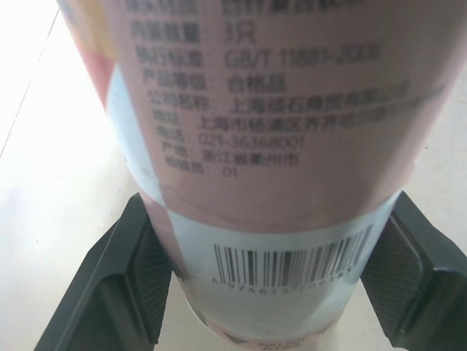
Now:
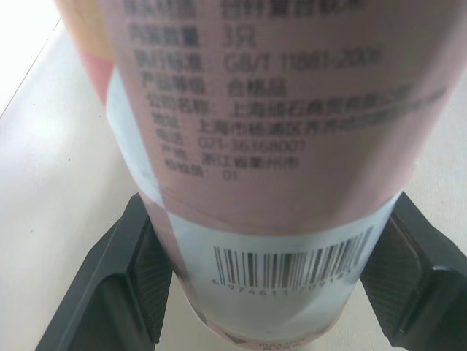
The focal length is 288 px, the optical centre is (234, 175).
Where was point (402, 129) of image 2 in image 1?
moved
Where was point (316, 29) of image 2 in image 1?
moved
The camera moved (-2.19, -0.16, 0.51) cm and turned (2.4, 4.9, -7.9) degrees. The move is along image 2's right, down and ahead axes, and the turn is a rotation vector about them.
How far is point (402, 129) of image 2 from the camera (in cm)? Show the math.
Match in image 1: it moved, so can't triangulate
Estimated depth ≈ 4.6 cm
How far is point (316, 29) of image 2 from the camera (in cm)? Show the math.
Match in image 1: it moved, so can't triangulate
Estimated depth ≈ 3.5 cm
